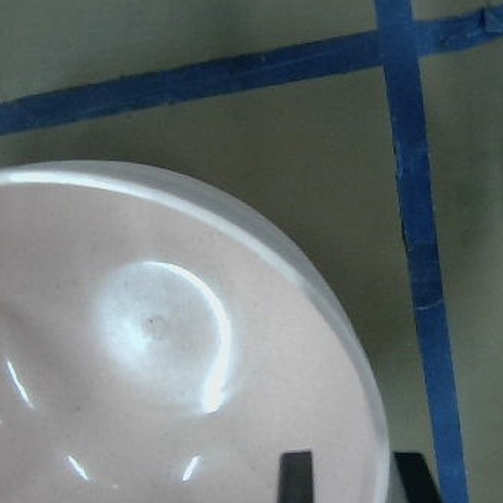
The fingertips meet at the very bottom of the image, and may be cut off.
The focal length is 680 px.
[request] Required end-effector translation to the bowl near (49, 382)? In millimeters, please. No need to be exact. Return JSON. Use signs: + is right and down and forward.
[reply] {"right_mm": -92, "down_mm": -12, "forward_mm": 57}
